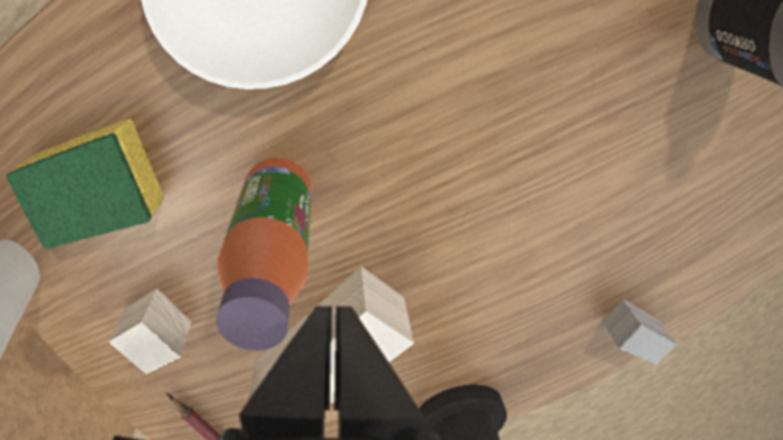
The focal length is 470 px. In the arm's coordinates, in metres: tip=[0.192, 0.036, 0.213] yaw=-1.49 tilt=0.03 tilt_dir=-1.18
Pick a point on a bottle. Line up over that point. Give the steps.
Bottle: pixel (264, 255)
Spot straight below the gripper: (328, 128)
Offset right in the image ≈ -0.029 m
Offset up in the image ≈ -0.024 m
Image right, in the arm's axes = (cos(yaw), sin(yaw)) = (cos(-1.49), sin(-1.49)) = (0.081, -0.997)
Image up, in the arm's axes = (-sin(yaw), cos(yaw)) = (0.997, 0.081)
Move = offset right * image right + offset up * image up = -0.029 * (0.081, -0.997) + (-0.024) * (0.997, 0.081) = (-0.026, 0.027) m
New position = tip + move = (0.192, 0.036) + (-0.026, 0.027) = (0.166, 0.063) m
Distance to move = sqrt((-0.026)^2 + 0.027^2) = 0.037 m
Already lined up (within 0.02 m)? 0.037 >= 0.02, so no
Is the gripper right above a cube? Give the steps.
Cube: pixel (150, 331)
Spot straight below the gripper: (328, 128)
Offset right in the image ≈ -0.125 m
Offset up in the image ≈ -0.131 m
Image right, in the arm's axes = (cos(yaw), sin(yaw)) = (cos(-1.49), sin(-1.49)) = (0.081, -0.997)
Image up, in the arm's axes = (-sin(yaw), cos(yaw)) = (0.997, 0.081)
Move = offset right * image right + offset up * image up = -0.125 * (0.081, -0.997) + (-0.131) * (0.997, 0.081) = (-0.141, 0.114) m
New position = tip + move = (0.192, 0.036) + (-0.141, 0.114) = (0.051, 0.150) m
Distance to move = sqrt((-0.141)^2 + 0.114^2) = 0.181 m
Lined up (within 0.02 m)? 0.181 >= 0.02, so no
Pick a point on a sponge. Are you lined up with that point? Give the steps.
Sponge: pixel (88, 186)
Spot straight below the gripper: (328, 128)
Offset right in the image ≈ -0.147 m
Offset up in the image ≈ -0.021 m
Image right, in the arm's axes = (cos(yaw), sin(yaw)) = (cos(-1.49), sin(-1.49)) = (0.081, -0.997)
Image up, in the arm's axes = (-sin(yaw), cos(yaw)) = (0.997, 0.081)
Move = offset right * image right + offset up * image up = -0.147 * (0.081, -0.997) + (-0.021) * (0.997, 0.081) = (-0.033, 0.145) m
New position = tip + move = (0.192, 0.036) + (-0.033, 0.145) = (0.159, 0.181) m
Distance to move = sqrt((-0.033)^2 + 0.145^2) = 0.149 m
Lined up (within 0.02 m)? 0.149 >= 0.02, so no
